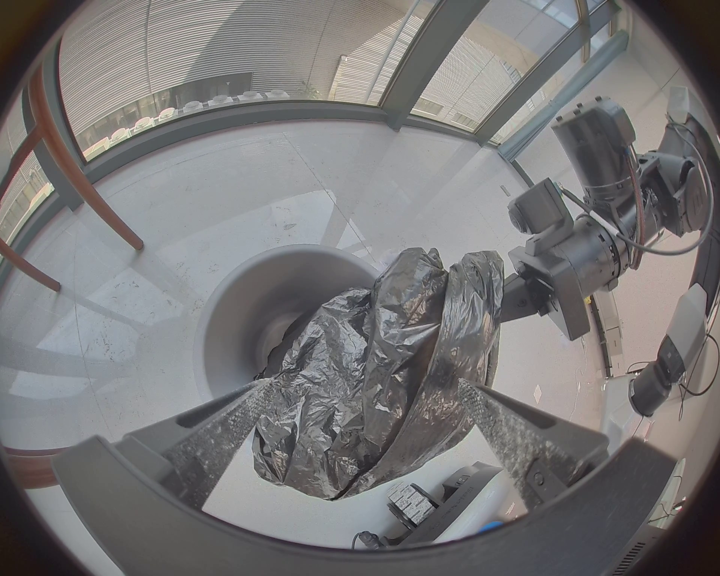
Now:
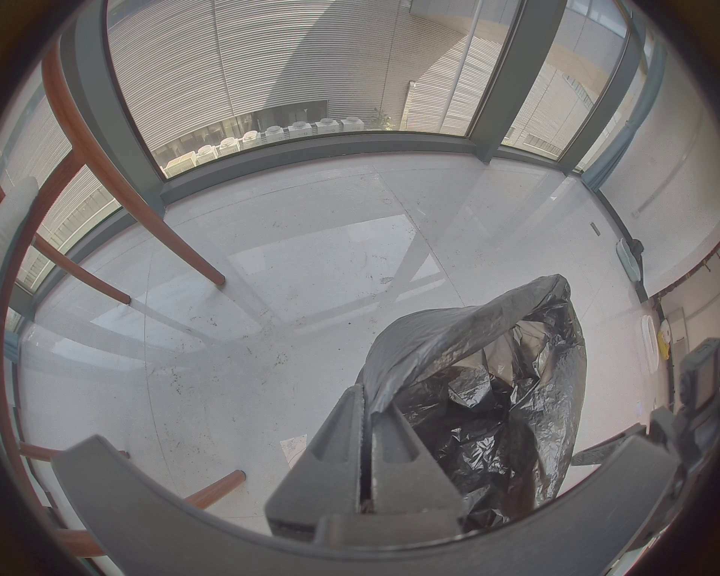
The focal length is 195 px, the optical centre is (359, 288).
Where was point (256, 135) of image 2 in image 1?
[173, 113]
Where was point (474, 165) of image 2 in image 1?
[385, 133]
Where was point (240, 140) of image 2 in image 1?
[156, 119]
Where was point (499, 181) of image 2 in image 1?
[407, 146]
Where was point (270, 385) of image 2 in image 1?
[192, 331]
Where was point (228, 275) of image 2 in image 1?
[146, 239]
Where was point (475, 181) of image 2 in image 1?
[382, 145]
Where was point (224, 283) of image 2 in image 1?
[143, 247]
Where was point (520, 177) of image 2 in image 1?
[430, 144]
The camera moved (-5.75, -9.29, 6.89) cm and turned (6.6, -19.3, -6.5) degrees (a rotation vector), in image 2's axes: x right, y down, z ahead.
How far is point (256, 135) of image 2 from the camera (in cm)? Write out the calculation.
In image 1: (173, 113)
Lens distortion: too large to triangulate
Estimated depth ≈ 52.5 cm
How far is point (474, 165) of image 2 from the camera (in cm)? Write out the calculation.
In image 1: (385, 133)
Lens distortion: too large to triangulate
Estimated depth ≈ 79.9 cm
